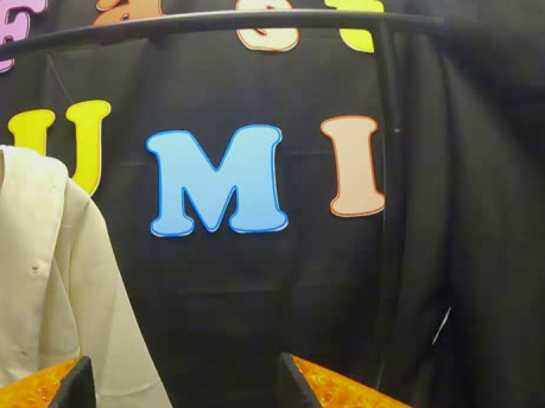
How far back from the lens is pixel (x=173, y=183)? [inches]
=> roughly 36.1in
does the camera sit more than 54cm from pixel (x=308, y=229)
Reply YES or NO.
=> YES
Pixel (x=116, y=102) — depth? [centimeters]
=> roughly 90.0cm
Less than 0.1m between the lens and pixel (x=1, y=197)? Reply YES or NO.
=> NO
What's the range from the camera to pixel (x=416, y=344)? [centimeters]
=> roughly 112.9cm
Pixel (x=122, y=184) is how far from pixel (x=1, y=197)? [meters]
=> roughly 0.635m
